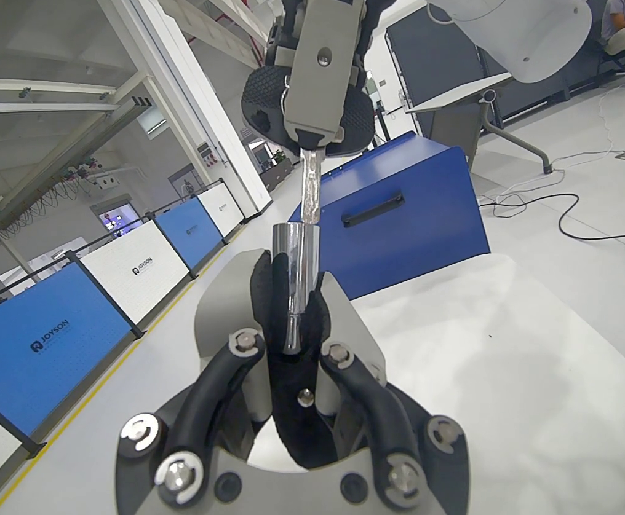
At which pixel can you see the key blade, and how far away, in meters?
(309, 188), 0.127 meters

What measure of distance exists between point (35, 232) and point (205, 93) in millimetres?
3820

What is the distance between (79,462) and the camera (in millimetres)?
1562

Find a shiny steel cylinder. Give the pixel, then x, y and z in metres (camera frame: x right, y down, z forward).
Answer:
[297,271], at (-0.006, 0.005, 0.110)

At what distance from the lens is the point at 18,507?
1395 mm

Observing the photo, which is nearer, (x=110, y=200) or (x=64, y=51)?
(x=64, y=51)

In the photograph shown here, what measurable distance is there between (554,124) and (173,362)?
4.259m

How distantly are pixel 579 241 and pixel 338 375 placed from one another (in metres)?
1.852

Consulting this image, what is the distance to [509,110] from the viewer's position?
12.233 feet

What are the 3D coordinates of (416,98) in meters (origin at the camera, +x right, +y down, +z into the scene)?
(1.304, -2.000, 3.866)

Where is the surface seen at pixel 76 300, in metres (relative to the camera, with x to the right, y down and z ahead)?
(-2.371, 0.425, 2.738)

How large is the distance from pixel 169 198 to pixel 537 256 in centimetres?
638.6

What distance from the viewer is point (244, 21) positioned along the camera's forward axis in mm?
5671

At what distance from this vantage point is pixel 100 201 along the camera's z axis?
18.437 ft

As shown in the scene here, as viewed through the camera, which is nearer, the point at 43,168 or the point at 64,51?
the point at 64,51

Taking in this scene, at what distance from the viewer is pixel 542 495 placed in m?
0.239

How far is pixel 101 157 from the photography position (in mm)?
5768

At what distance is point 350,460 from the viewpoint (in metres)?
0.060
